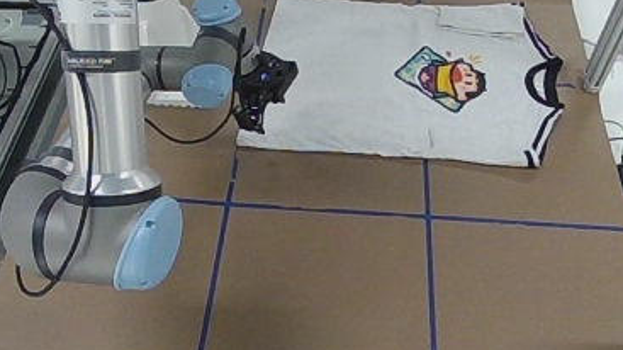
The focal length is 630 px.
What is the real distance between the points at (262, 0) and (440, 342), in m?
1.022
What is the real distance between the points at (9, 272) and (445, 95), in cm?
98.4
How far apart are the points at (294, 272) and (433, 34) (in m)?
0.760
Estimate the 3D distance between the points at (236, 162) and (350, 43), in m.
0.454
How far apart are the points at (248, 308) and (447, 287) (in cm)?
36.3
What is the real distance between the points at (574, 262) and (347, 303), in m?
0.440
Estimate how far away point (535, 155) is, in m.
1.299
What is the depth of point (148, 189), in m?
0.735
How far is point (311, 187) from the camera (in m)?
1.272
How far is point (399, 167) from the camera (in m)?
1.306
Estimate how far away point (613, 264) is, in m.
1.177
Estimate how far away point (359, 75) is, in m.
1.463
